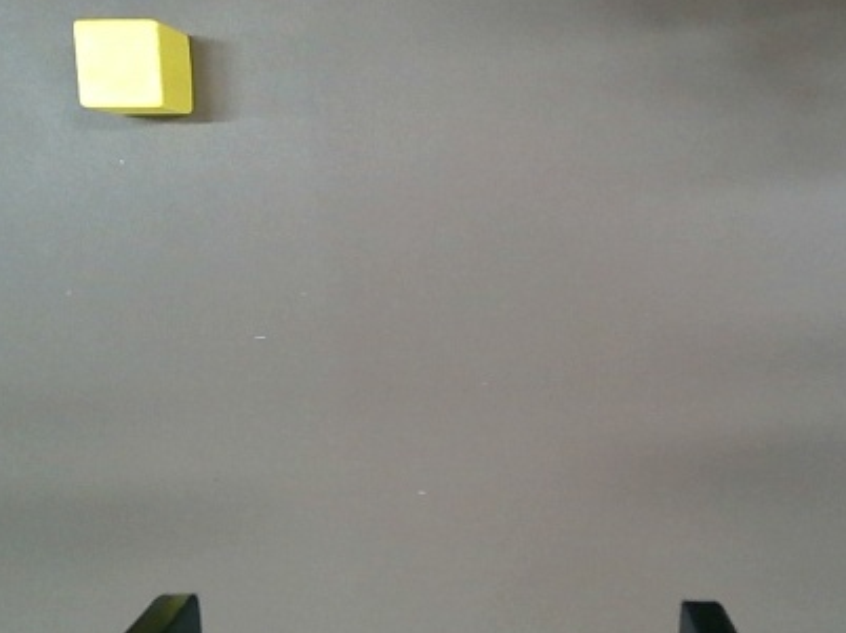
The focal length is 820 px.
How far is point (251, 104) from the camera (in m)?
0.52
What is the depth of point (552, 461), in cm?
56.0
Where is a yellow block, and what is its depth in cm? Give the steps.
Pixel: (131, 64)
Edges: (76, 67), (192, 67)
Apparent span = 192 − 76 = 116 px
True span ≈ 6.6 cm
Distance from the camera = focal length × true span / apparent span = 820 × 6.6 / 116 = 46.7 cm
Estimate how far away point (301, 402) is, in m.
0.56
